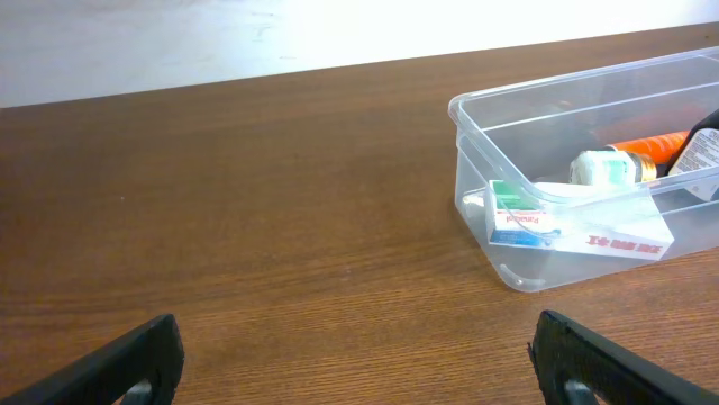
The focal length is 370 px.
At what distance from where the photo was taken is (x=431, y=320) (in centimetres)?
25.2

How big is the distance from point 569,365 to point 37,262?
16.31 inches

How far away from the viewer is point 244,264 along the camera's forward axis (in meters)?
0.301

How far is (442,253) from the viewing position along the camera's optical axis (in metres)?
0.293

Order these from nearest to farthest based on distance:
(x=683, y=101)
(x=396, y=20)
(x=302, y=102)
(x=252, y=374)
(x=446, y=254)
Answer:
(x=252, y=374)
(x=446, y=254)
(x=683, y=101)
(x=302, y=102)
(x=396, y=20)

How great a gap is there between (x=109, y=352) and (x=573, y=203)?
0.723 ft

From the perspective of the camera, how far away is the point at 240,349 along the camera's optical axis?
0.247 m

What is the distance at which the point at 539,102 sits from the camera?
29.8 cm

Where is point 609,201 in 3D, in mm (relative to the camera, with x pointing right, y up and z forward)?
(148, 1, 216)

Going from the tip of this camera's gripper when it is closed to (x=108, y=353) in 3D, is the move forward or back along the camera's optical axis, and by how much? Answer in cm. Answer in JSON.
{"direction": "back", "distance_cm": 2.4}

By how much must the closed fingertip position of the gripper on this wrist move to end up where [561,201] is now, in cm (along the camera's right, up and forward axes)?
(11.4, 3.5, 11.1)

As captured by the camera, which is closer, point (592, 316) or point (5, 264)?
point (592, 316)

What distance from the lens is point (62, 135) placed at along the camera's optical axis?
491 mm

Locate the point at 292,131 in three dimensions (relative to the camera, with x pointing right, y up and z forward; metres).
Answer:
(-0.085, 0.089, 0.449)

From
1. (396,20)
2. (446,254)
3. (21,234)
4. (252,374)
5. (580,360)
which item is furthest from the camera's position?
(396,20)

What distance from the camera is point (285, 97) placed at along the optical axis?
517mm

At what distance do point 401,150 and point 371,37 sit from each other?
0.822 ft

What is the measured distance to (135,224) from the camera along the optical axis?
0.348m

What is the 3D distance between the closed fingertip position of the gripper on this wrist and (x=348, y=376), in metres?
0.153

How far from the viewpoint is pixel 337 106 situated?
0.485m

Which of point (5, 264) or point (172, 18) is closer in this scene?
point (5, 264)

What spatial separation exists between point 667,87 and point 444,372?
0.997ft

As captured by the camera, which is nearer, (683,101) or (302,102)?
(683,101)

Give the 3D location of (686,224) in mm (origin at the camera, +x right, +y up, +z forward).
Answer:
(221, -14, 245)

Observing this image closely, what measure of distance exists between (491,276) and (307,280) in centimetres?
14.1

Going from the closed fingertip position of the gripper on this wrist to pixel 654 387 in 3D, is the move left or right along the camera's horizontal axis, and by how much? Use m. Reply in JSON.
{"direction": "right", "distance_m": 0.048}

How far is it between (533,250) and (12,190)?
535 mm
